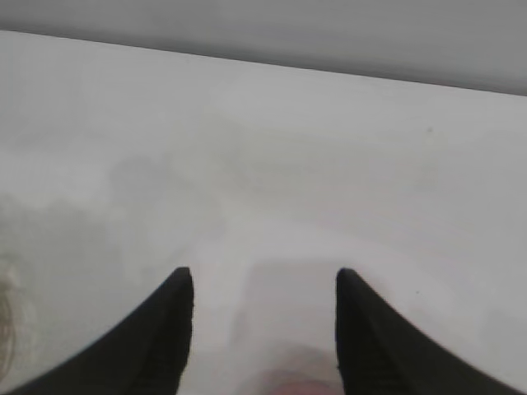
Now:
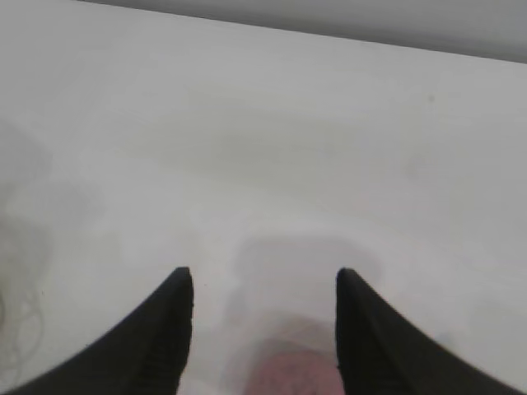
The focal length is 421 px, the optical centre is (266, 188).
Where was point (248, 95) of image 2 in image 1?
[255, 128]
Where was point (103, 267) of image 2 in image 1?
[114, 296]
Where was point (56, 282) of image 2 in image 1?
[68, 310]
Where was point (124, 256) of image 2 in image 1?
[135, 285]
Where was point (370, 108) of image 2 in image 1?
[372, 141]
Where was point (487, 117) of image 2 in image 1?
[487, 149]
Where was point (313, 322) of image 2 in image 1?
[319, 352]
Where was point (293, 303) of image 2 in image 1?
[299, 332]
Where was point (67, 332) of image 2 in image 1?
hidden
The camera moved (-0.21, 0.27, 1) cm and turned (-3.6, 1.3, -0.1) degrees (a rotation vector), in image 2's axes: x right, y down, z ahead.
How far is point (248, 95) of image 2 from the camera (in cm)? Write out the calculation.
Match in image 1: (255, 128)
Lens distortion: small
Corrected for the turn = (255, 128) rotated by (3.6, -1.3, 0.1) degrees = (245, 101)
Shift in y = 101 - 95 = 6 px, too small to triangulate
Depth ≈ 31.7 cm
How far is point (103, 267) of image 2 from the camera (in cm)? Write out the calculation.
Match in image 1: (114, 296)
Lens distortion: small
Corrected for the turn = (114, 296) rotated by (3.6, -1.3, 0.1) degrees = (105, 269)
Shift in x = 105 - 103 = 2 px, too small to triangulate
Depth ≈ 29.0 cm
